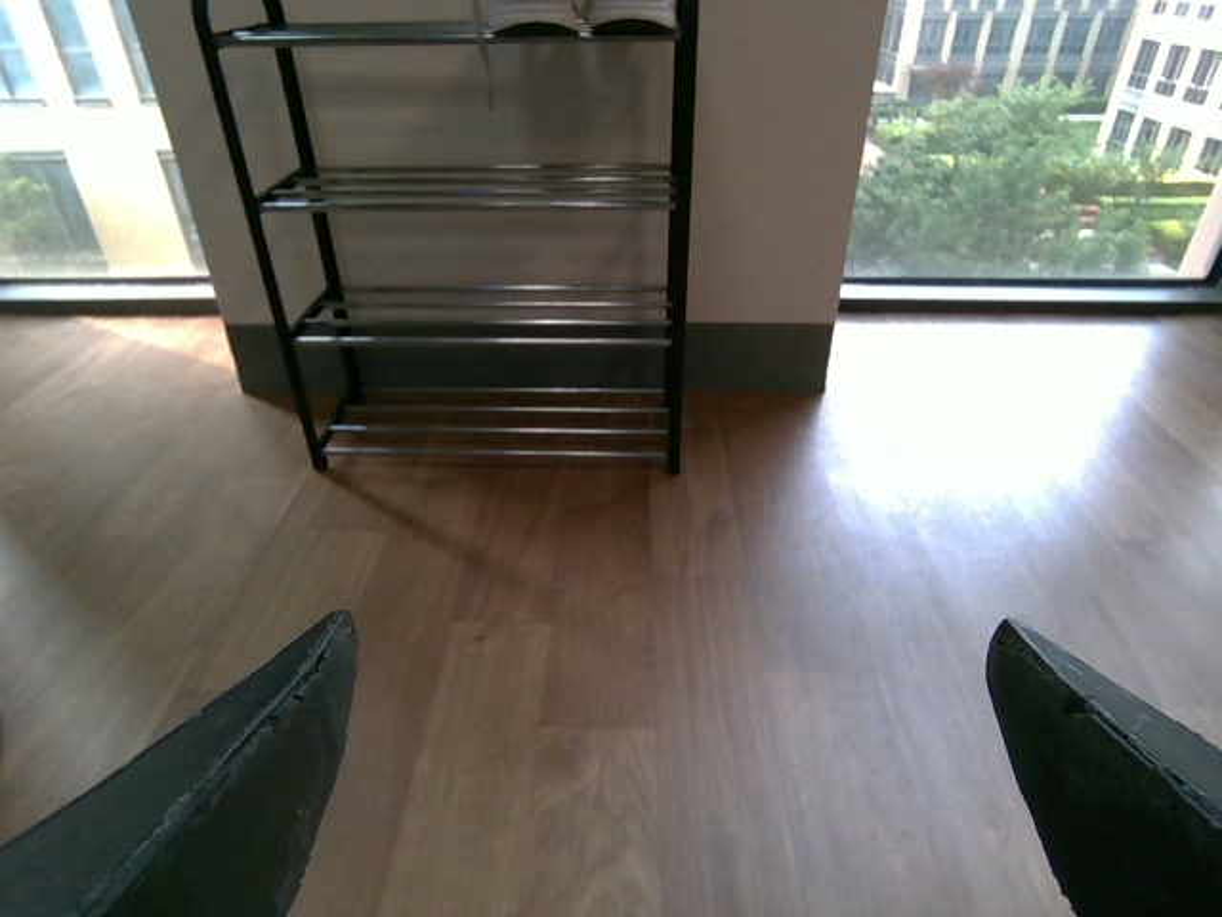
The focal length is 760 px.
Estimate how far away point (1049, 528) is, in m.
0.933
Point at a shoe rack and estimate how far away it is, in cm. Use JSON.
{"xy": [579, 419], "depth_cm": 117.9}
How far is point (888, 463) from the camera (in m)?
1.067
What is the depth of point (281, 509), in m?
0.978
